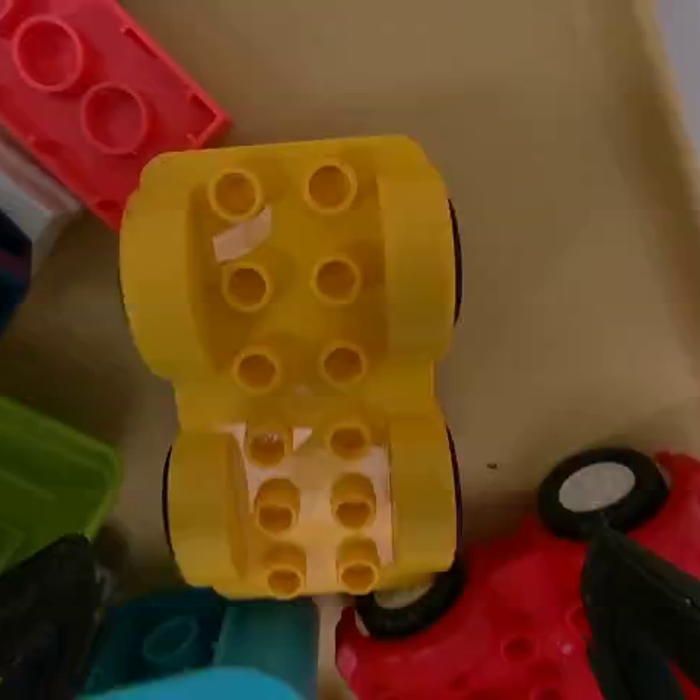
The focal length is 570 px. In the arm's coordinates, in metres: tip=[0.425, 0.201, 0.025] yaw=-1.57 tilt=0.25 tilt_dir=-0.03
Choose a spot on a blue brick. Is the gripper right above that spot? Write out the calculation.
Blue brick: pixel (273, 636)
Spot straight below the gripper: (338, 514)
Offset right in the picture ≈ -0.015 m
Offset up in the picture ≈ -0.035 m
Picture right, in the arm's axes = (cos(yaw), sin(yaw)) = (cos(-1.57), sin(-1.57)) = (0.001, -1.000)
Picture up, in the arm's axes = (-sin(yaw), cos(yaw)) = (1.000, 0.001)
Move = offset right × picture right + offset up × picture up = -0.015 × (0.001, -1.000) + (-0.035) × (1.000, 0.001) = (-0.035, 0.015) m
Target = tip + move = (0.425, 0.201) + (-0.035, 0.015) = (0.390, 0.216) m
Length of the move = √((-0.035)² + 0.015²) = 0.038 m
Lined up (within 0.02 m)? 0.038 ≥ 0.02, so no
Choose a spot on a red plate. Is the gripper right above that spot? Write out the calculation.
Red plate: pixel (45, 73)
Spot straight below the gripper: (338, 514)
Offset right in the picture ≈ -0.054 m
Offset up in the picture ≈ 0.082 m
Picture right, in the arm's axes = (cos(yaw), sin(yaw)) = (cos(-1.57), sin(-1.57)) = (0.001, -1.000)
Picture up, in the arm's axes = (-sin(yaw), cos(yaw)) = (1.000, 0.001)
Move = offset right × picture right + offset up × picture up = -0.054 × (0.001, -1.000) + 0.082 × (1.000, 0.001) = (0.082, 0.054) m
Target = tip + move = (0.425, 0.201) + (0.082, 0.054) = (0.507, 0.255) m
Length of the move = √(0.082² + 0.054²) = 0.098 m
Lined up (within 0.02 m)? 0.098 ≥ 0.02, so no
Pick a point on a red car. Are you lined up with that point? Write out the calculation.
Red car: pixel (514, 636)
Spot straight below the gripper: (338, 514)
Offset right in the picture ≈ 0.038 m
Offset up in the picture ≈ -0.032 m
Picture right, in the arm's axes = (cos(yaw), sin(yaw)) = (cos(-1.57), sin(-1.57)) = (0.001, -1.000)
Picture up, in the arm's axes = (-sin(yaw), cos(yaw)) = (1.000, 0.001)
Move = offset right × picture right + offset up × picture up = 0.038 × (0.001, -1.000) + (-0.032) × (1.000, 0.001) = (-0.032, -0.038) m
Target = tip + move = (0.425, 0.201) + (-0.032, -0.038) = (0.393, 0.163) m
Length of the move = √((-0.032)² + (-0.038)²) = 0.050 m
Lined up (within 0.02 m)? 0.050 ≥ 0.02, so no
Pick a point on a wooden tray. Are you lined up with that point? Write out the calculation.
Wooden tray: pixel (556, 219)
Spot straight below the gripper: (338, 514)
Offset right in the picture ≈ 0.048 m
Offset up in the picture ≈ 0.057 m
Picture right, in the arm's axes = (cos(yaw), sin(yaw)) = (cos(-1.57), sin(-1.57)) = (0.001, -1.000)
Picture up, in the arm's axes = (-sin(yaw), cos(yaw)) = (1.000, 0.001)
Move = offset right × picture right + offset up × picture up = 0.048 × (0.001, -1.000) + 0.057 × (1.000, 0.001) = (0.057, -0.048) m
Target = tip + move = (0.425, 0.201) + (0.057, -0.048) = (0.482, 0.153) m
Length of the move = √(0.057² + (-0.048)²) = 0.075 m
Lined up (within 0.02 m)? 0.075 ≥ 0.02, so no
